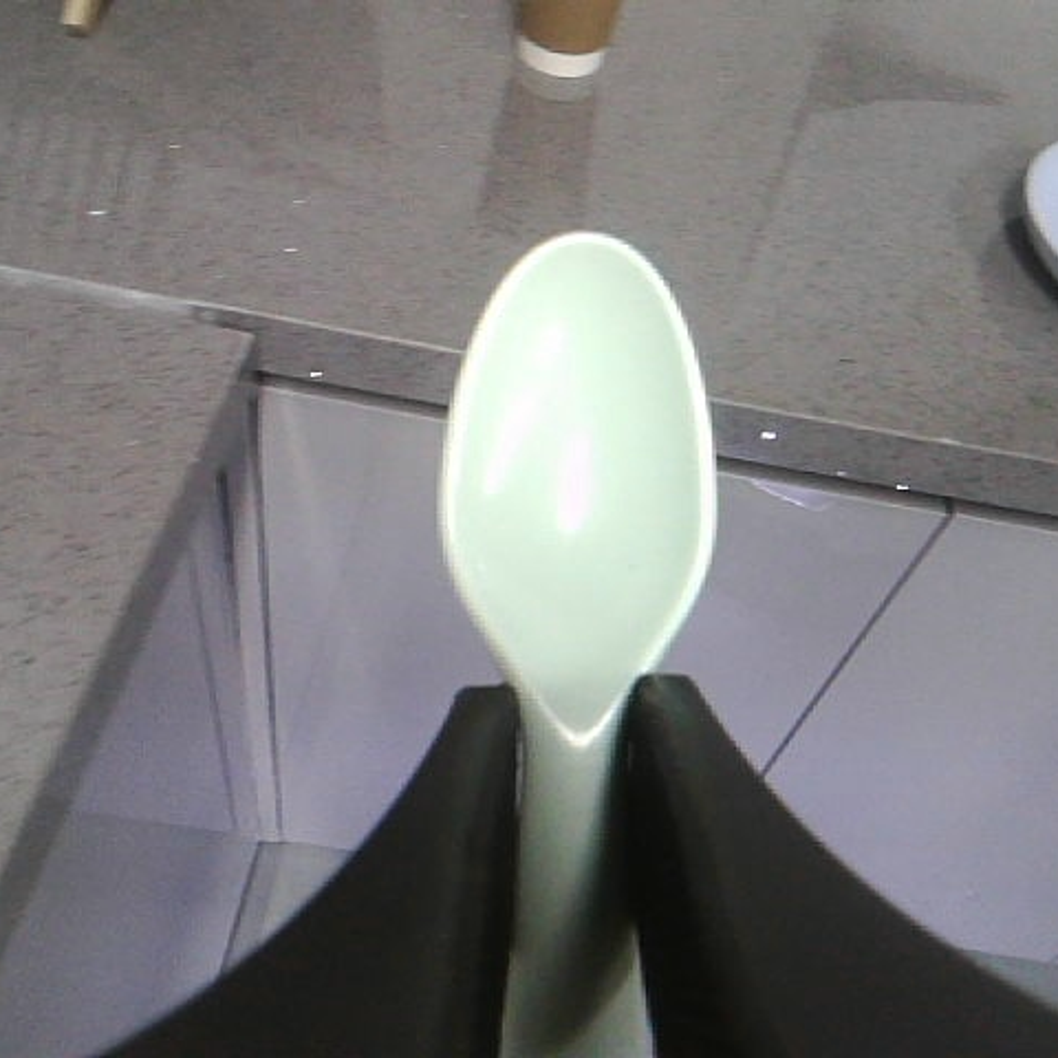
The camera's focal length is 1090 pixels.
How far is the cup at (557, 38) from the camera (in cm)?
72.7
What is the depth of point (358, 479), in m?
0.650
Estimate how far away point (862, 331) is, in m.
0.620
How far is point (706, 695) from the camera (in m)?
0.801
